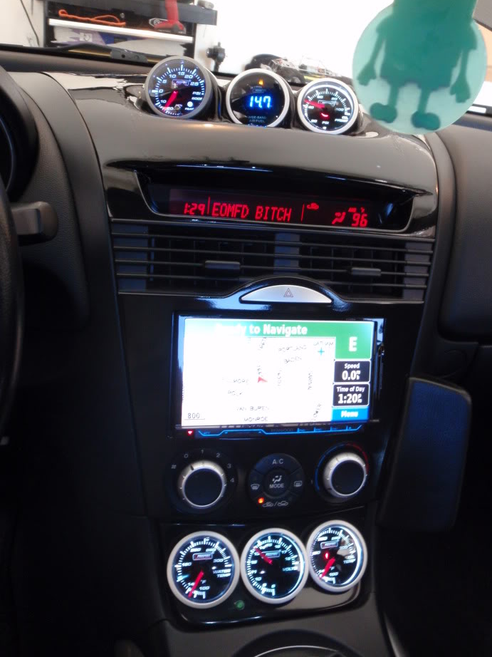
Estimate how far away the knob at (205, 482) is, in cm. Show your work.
Endpoints: (202, 460), (202, 510)
Physical size ~ 3.7 cm
Size in pixels = 510 - 460 = 50 px
Focal length ~ 590 px
Depth = focal length * physical size / size in pixels = 590 * 3.7 / 50 = 43.7 cm
